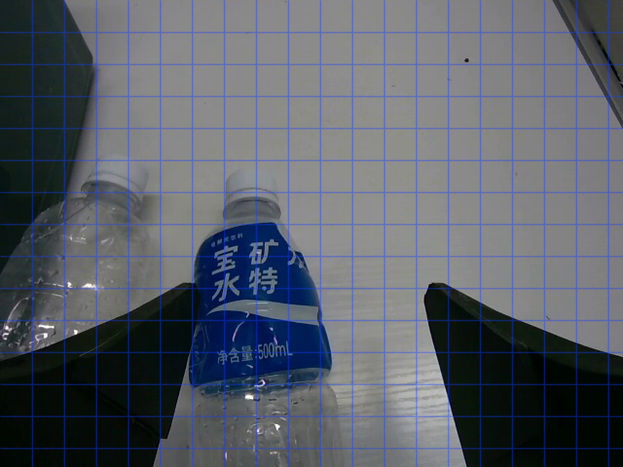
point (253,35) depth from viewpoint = 0.326 metres
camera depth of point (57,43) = 0.242 metres
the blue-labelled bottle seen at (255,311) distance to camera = 0.160 metres
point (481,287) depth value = 0.230 metres
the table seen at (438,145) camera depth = 0.278 metres
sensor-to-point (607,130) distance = 0.287 metres
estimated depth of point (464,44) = 0.327 metres
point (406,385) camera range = 0.205 metres
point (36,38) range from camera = 0.217 metres
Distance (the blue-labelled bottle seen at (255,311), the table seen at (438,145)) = 0.190 metres
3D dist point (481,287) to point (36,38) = 0.297 metres
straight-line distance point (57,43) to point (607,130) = 0.391 metres
